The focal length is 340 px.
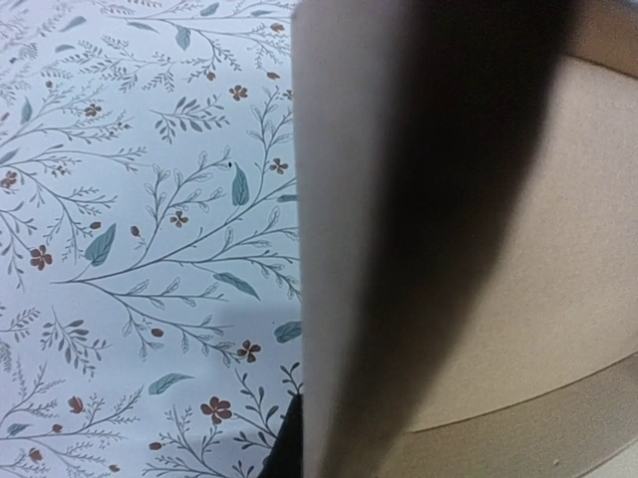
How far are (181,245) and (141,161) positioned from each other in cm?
7.4

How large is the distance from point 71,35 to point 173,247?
257 mm

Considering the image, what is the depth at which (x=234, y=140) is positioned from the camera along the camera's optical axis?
25.8cm

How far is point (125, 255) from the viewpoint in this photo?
0.682 feet

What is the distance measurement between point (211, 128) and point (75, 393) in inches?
8.73

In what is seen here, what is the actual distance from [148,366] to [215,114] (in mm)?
199

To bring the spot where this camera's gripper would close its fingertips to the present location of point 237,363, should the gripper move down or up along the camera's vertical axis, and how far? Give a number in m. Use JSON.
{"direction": "down", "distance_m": 0.033}

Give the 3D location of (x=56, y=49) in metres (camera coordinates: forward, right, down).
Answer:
(0.231, -0.254, -0.181)

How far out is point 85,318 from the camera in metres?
0.19

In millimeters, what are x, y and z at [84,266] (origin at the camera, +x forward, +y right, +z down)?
(196, -159, 22)

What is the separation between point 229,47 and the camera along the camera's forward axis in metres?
0.29

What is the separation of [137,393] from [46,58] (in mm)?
311

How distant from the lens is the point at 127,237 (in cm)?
21.2

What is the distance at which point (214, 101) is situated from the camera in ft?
0.86

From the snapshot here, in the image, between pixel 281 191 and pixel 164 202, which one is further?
pixel 281 191

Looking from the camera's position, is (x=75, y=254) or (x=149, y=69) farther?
(x=149, y=69)

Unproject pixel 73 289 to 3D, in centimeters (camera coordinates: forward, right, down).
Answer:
(18.9, -16.5, 3.8)

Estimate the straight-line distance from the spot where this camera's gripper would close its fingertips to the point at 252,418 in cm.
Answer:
13.7

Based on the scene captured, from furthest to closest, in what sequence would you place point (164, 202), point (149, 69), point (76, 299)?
1. point (149, 69)
2. point (164, 202)
3. point (76, 299)

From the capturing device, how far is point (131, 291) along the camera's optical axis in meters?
0.20

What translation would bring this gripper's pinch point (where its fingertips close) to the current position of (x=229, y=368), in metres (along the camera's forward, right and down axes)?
(0.115, -0.057, 0.036)

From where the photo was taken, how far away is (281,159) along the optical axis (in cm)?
26.4

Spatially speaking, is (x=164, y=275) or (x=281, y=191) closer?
(x=164, y=275)

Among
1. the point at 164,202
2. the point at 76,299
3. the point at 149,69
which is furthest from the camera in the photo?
the point at 149,69

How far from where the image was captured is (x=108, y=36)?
9.90 inches

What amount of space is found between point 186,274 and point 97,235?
72mm
